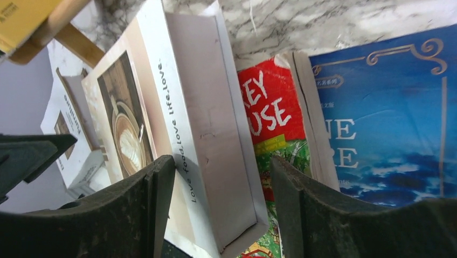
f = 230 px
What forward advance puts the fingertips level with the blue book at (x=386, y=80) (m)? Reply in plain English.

Still 0.020 m.

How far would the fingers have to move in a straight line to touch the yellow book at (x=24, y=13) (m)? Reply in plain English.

My estimate: 0.246 m.

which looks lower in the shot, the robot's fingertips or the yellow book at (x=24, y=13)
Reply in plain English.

The robot's fingertips are lower in the shot.

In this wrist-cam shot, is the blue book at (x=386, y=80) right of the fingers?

yes

